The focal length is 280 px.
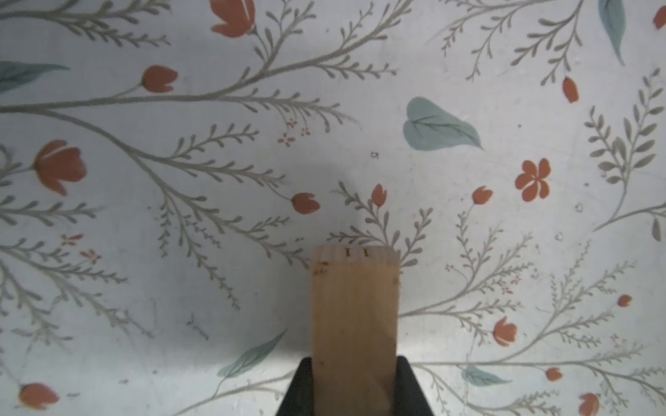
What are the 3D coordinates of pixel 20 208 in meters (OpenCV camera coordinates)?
(-0.100, 0.000, 0.098)

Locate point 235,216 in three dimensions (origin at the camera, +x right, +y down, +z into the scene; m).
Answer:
(-0.034, 0.003, 0.102)

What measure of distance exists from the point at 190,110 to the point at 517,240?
0.13 meters

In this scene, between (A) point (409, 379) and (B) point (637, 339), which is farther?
(B) point (637, 339)

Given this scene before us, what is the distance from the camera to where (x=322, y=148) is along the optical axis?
0.337 ft

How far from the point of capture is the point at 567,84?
107 mm

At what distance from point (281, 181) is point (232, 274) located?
1.41 inches

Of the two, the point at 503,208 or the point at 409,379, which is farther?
the point at 503,208

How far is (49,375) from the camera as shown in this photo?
102mm

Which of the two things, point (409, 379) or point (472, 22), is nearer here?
point (409, 379)

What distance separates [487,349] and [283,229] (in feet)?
0.31

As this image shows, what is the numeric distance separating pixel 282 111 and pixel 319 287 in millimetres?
59

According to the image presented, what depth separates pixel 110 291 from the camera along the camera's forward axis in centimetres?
10.2

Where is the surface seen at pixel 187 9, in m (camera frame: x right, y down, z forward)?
(-0.047, -0.061, 0.096)

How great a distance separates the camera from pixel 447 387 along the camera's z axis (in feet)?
0.37

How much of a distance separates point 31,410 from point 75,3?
0.13m

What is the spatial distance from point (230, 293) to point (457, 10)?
5.00 inches

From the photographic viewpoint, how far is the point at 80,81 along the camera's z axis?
96 millimetres

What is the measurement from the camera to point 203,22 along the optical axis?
97 mm

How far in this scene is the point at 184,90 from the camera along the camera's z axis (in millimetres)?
98

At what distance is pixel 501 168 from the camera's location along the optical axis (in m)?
0.11
